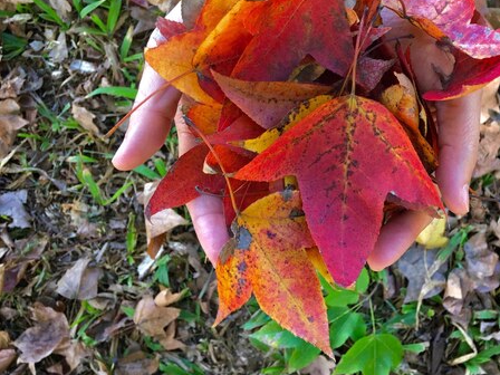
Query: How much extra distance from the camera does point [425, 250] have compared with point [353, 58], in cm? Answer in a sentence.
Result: The front-to-back separation from point [353, 58] back to point [425, 250] is 22 centimeters.
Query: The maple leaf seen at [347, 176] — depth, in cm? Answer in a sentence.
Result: The maple leaf seen at [347, 176] is at a depth of 47 centimeters.
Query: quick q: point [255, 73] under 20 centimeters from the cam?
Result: no
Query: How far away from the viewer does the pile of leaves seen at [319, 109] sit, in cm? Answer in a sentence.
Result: Along the camera's viewing axis, the pile of leaves seen at [319, 109] is 47 centimeters out.
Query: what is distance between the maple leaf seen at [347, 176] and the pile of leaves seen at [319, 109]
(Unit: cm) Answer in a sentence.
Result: A straight line from the maple leaf seen at [347, 176] to the pile of leaves seen at [319, 109] would be 3 centimeters long.
